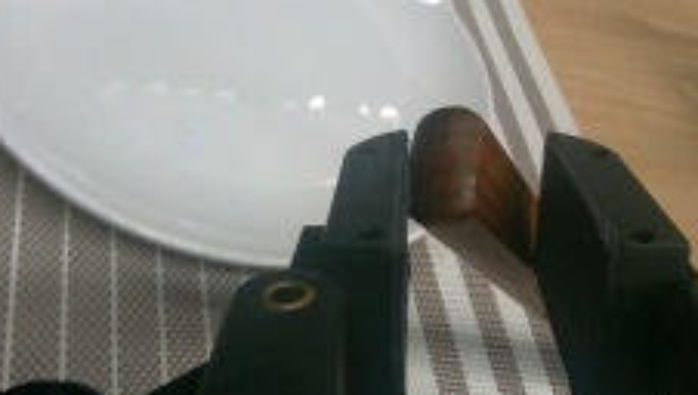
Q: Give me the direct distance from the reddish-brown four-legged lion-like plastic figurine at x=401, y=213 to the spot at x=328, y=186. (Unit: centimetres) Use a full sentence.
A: I can't find the reddish-brown four-legged lion-like plastic figurine in this picture.
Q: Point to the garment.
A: This photo doesn't show any garment.
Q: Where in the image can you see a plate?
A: x=189, y=32
